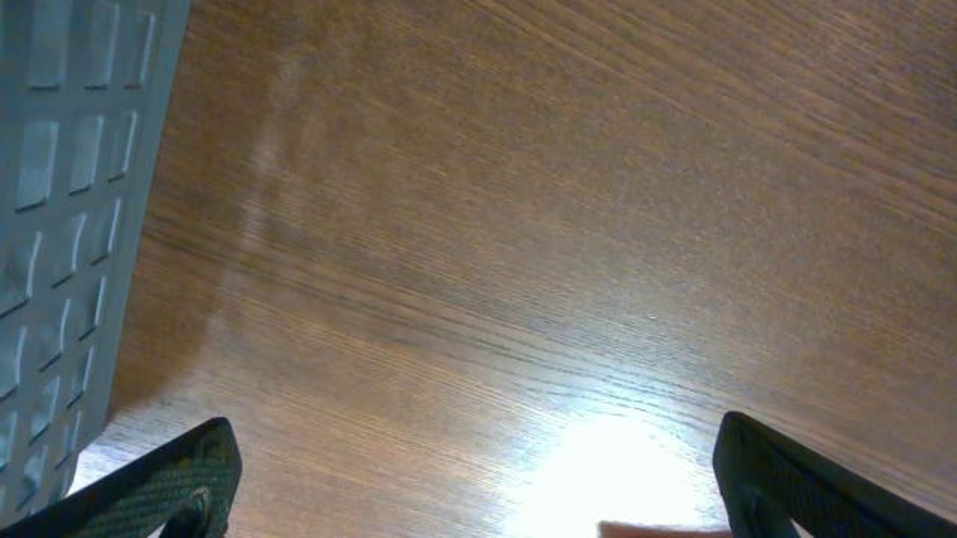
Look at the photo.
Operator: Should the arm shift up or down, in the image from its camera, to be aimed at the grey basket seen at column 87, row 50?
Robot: up
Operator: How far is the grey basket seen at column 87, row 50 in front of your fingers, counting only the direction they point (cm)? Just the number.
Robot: 8.8
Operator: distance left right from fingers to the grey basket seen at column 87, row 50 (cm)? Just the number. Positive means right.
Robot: -11.8
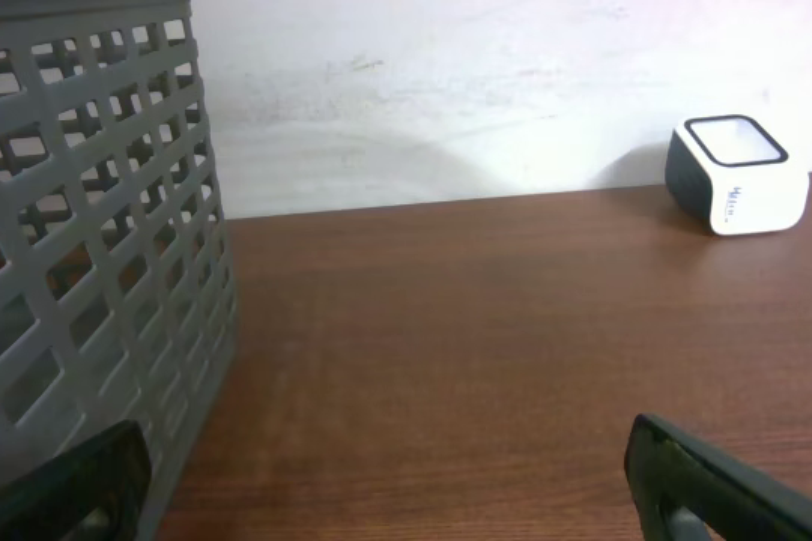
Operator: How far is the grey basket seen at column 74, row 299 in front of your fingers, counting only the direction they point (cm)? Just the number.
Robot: 8.3
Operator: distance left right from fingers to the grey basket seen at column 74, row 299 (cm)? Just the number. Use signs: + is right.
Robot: -11.5
